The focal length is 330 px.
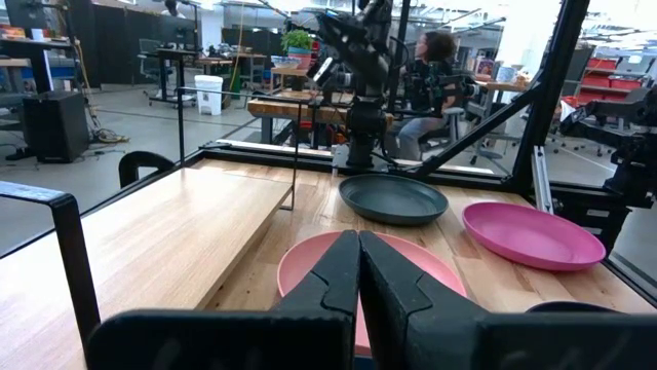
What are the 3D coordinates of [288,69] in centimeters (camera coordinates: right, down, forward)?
(-26.8, -76.2, 214.0)

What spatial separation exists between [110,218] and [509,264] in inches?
20.80

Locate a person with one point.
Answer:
(439, 47)

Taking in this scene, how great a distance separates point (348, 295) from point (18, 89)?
4748 mm

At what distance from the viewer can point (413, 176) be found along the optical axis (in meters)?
0.766

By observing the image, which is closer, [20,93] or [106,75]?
[20,93]

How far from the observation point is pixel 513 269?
0.452 meters

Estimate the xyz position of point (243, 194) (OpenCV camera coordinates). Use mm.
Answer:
(-130, 10, 498)

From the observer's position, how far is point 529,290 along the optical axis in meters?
0.411

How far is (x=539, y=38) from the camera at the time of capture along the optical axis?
419.7cm

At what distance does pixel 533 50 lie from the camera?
13.930ft

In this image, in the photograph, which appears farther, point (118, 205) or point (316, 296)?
point (118, 205)

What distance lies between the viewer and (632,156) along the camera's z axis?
2.306 feet

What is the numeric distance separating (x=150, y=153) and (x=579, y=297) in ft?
2.361

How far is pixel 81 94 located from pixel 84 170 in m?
1.042

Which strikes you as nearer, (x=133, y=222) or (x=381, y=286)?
(x=381, y=286)

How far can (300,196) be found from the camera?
0.626 m

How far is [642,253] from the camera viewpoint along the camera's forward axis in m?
2.518
